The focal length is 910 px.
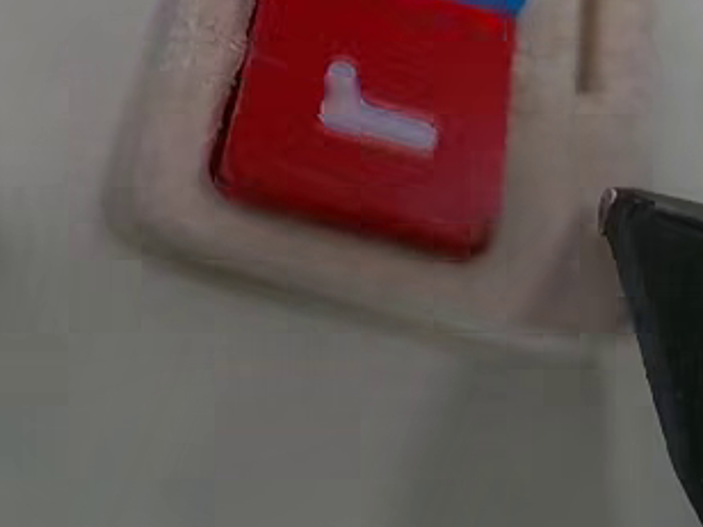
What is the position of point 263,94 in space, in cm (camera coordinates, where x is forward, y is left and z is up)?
(10.1, 1.0, 1.9)

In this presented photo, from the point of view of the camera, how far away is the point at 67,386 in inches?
3.73

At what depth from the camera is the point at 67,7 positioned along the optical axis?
0.108 metres

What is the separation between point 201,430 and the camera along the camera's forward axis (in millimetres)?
97

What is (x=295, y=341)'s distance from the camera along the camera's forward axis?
0.337 feet

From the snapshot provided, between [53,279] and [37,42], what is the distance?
1.21 inches

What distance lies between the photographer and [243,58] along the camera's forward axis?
107 mm

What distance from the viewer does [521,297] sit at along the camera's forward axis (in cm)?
10.8

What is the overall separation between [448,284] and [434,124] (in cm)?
1.8

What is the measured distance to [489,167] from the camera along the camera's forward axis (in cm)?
10.5

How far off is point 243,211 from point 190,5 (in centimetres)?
2.9

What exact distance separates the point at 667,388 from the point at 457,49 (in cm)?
4.3

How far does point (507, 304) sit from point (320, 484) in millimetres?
30

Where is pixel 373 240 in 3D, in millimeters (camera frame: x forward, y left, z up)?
(104, -2, 3)

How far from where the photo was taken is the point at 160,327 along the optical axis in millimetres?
100

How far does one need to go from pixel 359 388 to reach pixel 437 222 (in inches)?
0.80

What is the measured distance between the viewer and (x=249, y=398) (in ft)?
0.329

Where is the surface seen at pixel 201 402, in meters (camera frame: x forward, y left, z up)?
(0.098, 0.016, -0.015)
